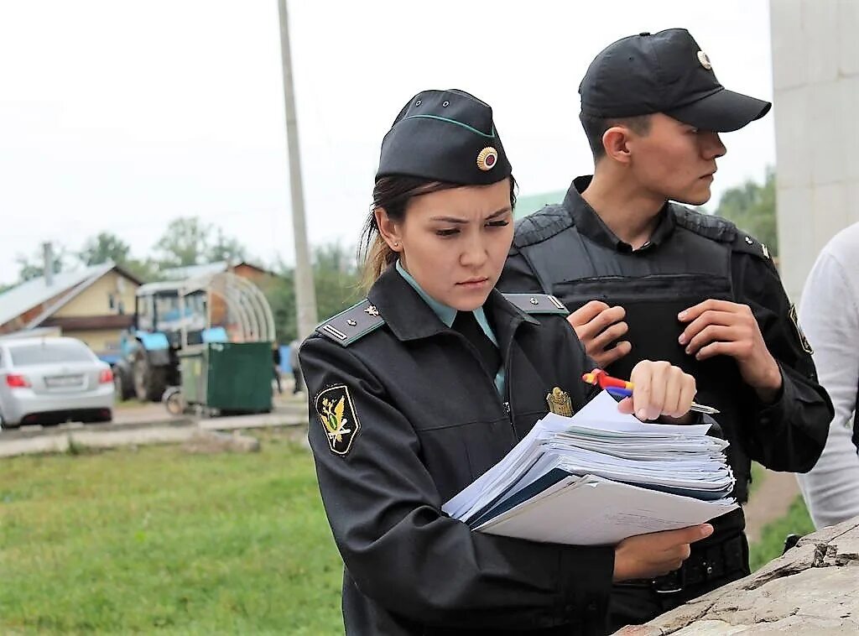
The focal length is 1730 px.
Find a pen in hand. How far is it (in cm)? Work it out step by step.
Pixel: (628, 388)
Edges: (583, 376), (717, 412)
Apparent span = √((717 - 583)² + (412 - 376)²) = 139 px
Real span ≈ 15.0 cm
Depth = focal length × real span / apparent span = 1730 × 15.0 / 139 = 186.7 cm
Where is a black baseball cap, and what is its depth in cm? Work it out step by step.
Pixel: (665, 83)
Edges: (587, 68), (770, 106)
Apparent span = √((770 - 587)² + (106 - 68)²) = 187 px
Real span ≈ 24.3 cm
Depth = focal length × real span / apparent span = 1730 × 24.3 / 187 = 224.8 cm
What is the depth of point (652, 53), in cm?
227.0
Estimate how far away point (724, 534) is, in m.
2.25
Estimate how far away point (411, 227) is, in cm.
187.5
